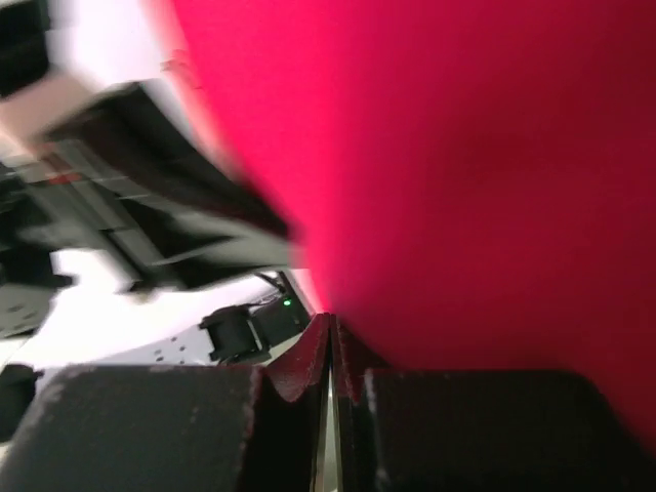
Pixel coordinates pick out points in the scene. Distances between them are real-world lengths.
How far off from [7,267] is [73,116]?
0.483ft

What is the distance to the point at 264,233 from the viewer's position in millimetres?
206

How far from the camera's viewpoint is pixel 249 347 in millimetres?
577

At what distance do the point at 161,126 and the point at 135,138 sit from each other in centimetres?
1.5

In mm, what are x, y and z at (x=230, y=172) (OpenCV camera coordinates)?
(-53, -40, 209)

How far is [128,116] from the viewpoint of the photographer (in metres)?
0.204

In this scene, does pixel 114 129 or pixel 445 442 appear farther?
pixel 114 129

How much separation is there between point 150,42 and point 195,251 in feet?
1.791

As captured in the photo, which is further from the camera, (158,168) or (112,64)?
(112,64)

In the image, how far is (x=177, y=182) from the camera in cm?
20.2

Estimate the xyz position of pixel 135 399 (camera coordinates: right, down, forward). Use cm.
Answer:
(-1.9, 1.4, 3.8)

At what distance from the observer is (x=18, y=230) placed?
0.255 metres

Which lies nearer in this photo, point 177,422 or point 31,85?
point 177,422

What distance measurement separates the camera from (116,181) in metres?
0.195

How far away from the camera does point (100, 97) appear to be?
20.1 centimetres

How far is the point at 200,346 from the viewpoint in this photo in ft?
1.832

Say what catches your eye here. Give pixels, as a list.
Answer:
- red cloth (410,246)

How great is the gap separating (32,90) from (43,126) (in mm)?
18
